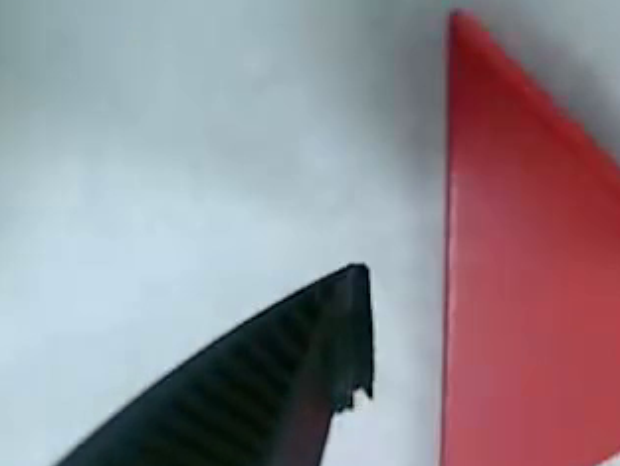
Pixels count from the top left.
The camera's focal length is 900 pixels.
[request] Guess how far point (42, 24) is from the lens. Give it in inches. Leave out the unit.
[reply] 5.1
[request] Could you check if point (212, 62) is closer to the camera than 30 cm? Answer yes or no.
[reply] yes
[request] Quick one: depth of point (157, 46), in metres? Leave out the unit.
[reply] 0.130
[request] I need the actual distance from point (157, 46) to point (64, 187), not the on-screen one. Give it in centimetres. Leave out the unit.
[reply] 3.0
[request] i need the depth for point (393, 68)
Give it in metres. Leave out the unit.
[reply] 0.128
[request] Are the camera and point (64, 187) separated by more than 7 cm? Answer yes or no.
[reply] yes
